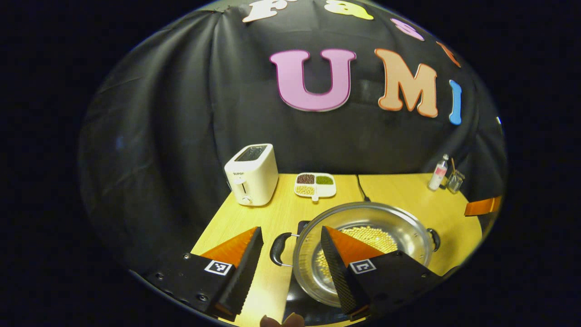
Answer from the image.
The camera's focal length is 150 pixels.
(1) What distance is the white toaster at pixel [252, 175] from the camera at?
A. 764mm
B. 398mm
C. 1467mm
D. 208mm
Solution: B
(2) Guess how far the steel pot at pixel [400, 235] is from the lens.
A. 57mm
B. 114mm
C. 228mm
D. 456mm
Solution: C
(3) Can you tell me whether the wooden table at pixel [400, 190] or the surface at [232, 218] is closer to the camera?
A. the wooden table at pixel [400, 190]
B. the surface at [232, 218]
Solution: B
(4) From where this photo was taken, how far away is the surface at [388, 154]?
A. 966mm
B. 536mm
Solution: B
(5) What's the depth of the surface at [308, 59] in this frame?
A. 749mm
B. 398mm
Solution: B
